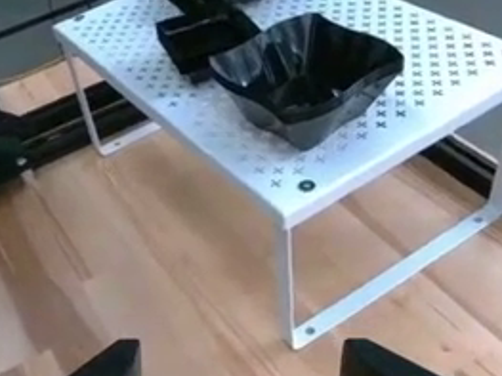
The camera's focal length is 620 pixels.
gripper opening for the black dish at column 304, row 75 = 8.7 cm
